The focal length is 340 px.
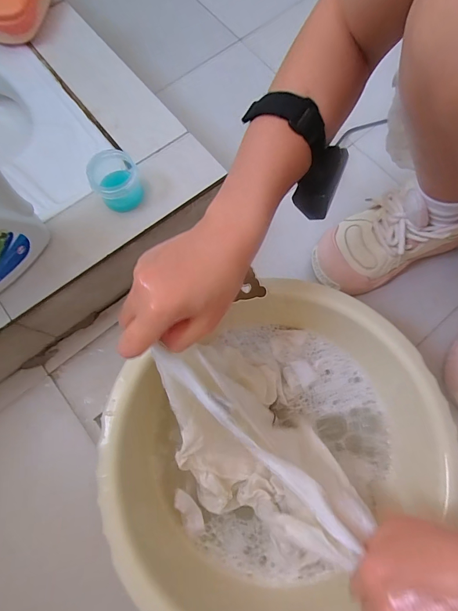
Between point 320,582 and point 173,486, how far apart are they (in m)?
0.181

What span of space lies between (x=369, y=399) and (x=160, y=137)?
0.425 m

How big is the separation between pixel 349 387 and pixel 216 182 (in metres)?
0.304

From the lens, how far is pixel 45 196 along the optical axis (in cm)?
42.4

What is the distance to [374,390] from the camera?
428mm

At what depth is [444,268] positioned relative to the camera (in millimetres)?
527

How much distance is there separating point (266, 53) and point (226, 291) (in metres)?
0.611

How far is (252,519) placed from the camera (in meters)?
0.401

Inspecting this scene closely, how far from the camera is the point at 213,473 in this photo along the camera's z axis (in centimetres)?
37.5

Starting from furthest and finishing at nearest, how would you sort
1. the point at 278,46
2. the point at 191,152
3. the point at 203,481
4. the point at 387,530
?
the point at 278,46 → the point at 191,152 → the point at 203,481 → the point at 387,530

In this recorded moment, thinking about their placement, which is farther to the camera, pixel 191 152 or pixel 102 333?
pixel 102 333

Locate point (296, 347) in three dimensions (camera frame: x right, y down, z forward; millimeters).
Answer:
(85, 52, 439)

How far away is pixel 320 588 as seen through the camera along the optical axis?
366 millimetres

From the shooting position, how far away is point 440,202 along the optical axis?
0.377 metres

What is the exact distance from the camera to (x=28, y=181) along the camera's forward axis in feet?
1.411

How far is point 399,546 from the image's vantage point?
10.41 inches

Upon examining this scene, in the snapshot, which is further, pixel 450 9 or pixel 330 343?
pixel 330 343

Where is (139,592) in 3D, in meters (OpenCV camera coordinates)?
(-0.075, 0.240, 0.301)

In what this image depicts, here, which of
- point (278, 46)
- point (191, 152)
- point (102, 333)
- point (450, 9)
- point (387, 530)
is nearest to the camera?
point (450, 9)

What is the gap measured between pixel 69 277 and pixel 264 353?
0.250 metres

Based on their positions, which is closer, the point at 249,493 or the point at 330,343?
the point at 249,493

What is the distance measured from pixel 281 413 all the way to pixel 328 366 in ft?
0.274

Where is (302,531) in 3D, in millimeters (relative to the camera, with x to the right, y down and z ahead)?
(68, 209, 330)
